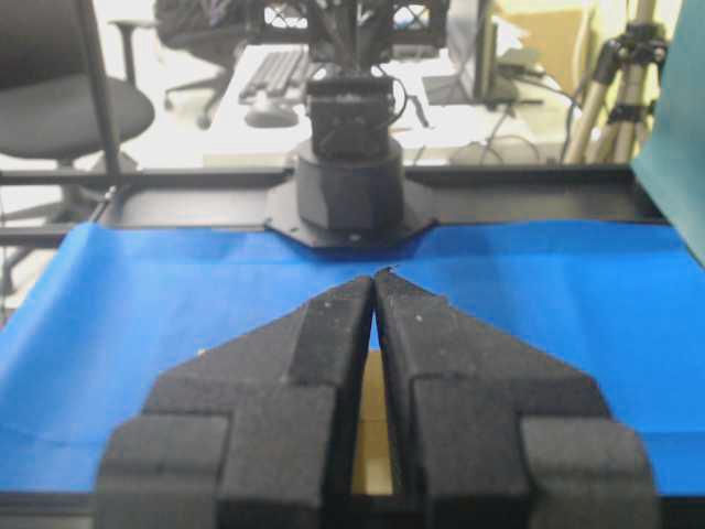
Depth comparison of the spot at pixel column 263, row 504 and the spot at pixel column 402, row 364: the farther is the spot at pixel column 402, row 364.
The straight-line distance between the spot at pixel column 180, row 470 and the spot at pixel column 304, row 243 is 21.7 inches.
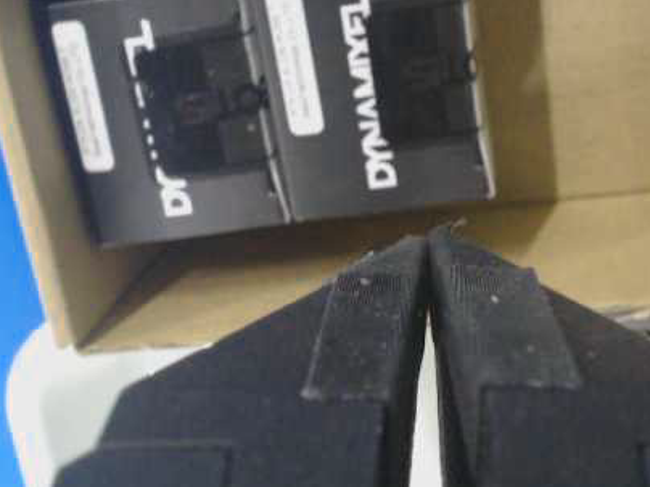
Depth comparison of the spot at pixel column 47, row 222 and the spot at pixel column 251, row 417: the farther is the spot at pixel column 47, row 222.
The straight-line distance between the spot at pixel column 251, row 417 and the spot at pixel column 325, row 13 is 6.3 inches.
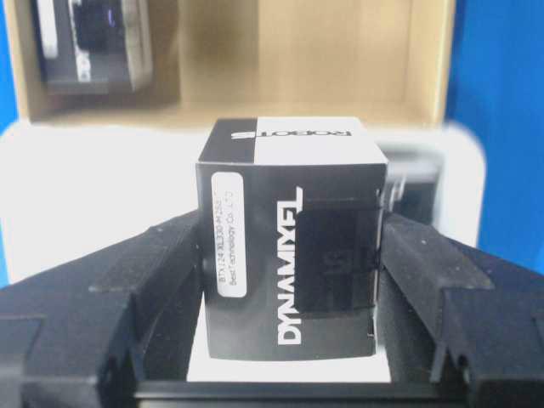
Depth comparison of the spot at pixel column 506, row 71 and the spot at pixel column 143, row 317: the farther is the spot at pixel column 506, row 71.
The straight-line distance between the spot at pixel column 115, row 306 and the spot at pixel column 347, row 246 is 2.7 inches.
